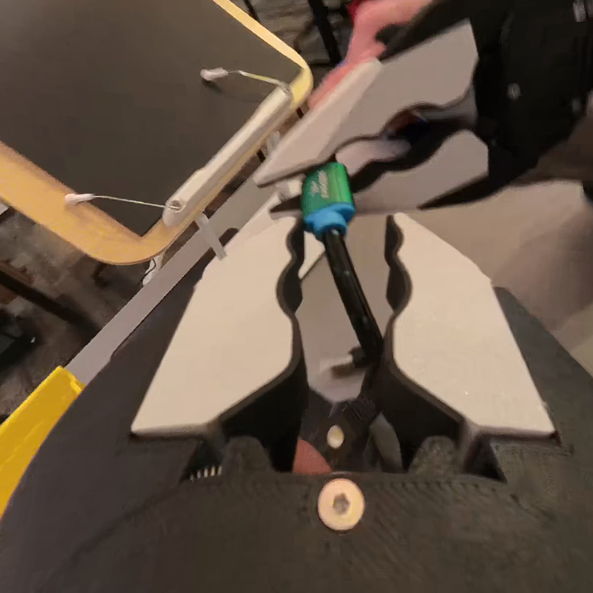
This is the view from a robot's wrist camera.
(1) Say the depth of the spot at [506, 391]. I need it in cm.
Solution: 6.6 centimetres
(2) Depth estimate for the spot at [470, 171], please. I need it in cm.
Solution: 15.2 centimetres
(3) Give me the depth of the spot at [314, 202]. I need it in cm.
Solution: 12.7 centimetres
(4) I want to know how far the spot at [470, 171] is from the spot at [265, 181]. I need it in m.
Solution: 0.093 metres
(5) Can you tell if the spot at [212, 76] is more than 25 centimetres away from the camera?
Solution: yes
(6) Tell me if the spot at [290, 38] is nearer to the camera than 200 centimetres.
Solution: no
